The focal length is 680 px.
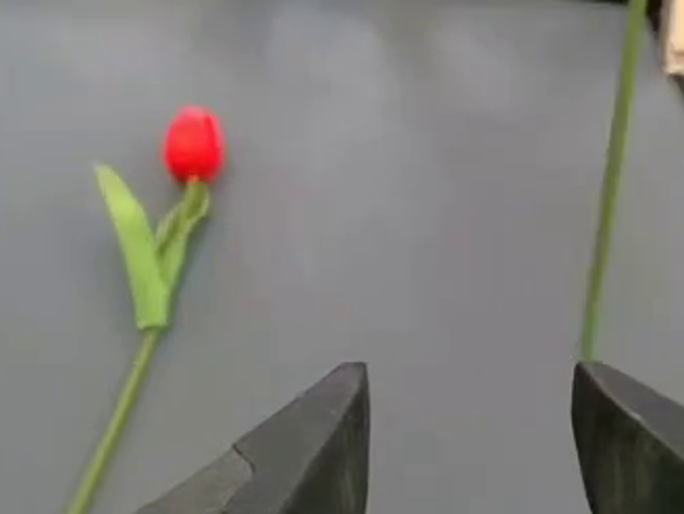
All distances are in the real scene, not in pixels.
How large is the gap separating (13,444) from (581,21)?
1.804 ft

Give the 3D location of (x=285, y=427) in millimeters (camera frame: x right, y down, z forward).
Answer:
(-7, 21, 81)

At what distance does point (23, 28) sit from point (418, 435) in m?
0.40

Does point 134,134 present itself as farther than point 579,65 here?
No

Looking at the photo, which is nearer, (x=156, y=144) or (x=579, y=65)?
(x=156, y=144)

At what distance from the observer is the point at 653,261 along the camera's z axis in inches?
15.77

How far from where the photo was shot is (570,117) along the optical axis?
0.50 meters

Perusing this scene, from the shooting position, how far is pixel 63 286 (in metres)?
0.35

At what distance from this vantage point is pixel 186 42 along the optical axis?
0.51 m

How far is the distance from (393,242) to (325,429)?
1.037 ft

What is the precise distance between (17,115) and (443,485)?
34.0cm

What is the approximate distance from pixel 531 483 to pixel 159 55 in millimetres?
381

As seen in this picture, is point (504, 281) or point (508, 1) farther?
point (508, 1)

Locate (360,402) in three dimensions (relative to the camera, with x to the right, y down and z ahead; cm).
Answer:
(0.3, 2.0, 9.1)

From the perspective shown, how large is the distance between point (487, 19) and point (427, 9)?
5.3cm

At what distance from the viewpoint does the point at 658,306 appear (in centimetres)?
37.4

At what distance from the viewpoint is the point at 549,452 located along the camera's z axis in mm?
306

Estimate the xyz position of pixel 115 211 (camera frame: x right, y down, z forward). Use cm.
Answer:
(-11.4, -2.3, 35.6)

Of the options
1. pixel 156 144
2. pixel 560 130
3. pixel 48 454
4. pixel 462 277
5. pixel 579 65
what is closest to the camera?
pixel 48 454

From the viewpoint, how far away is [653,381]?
33.7 cm

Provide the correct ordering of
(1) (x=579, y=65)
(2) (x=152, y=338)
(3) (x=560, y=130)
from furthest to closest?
(1) (x=579, y=65) > (3) (x=560, y=130) > (2) (x=152, y=338)

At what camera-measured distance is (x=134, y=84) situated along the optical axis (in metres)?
0.47

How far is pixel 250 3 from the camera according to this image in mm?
556
